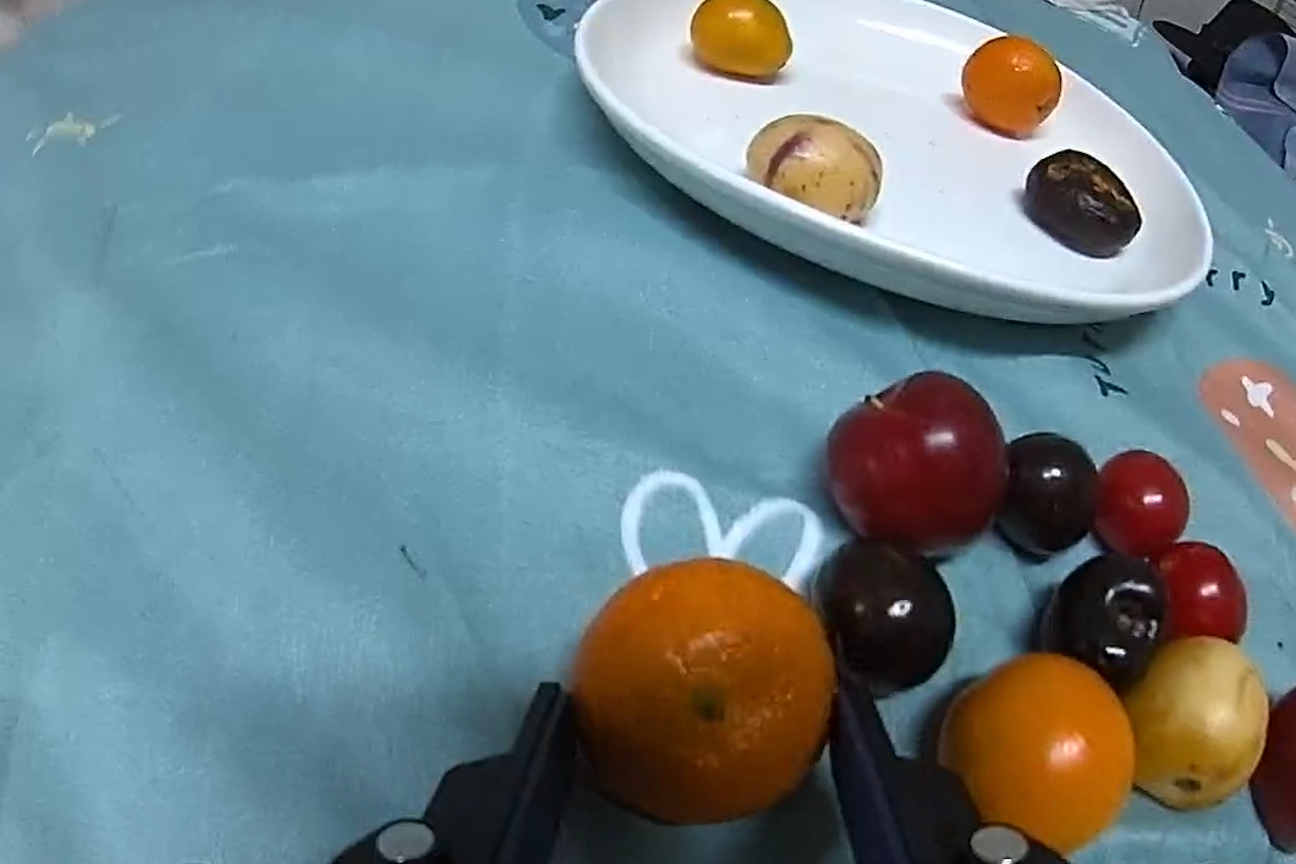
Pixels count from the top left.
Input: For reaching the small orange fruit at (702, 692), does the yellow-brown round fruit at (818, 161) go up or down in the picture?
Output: down
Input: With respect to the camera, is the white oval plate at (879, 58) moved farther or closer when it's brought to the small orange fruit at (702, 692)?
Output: closer
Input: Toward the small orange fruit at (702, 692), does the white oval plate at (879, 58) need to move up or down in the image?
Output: down
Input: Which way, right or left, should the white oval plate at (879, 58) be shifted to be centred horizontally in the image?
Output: left
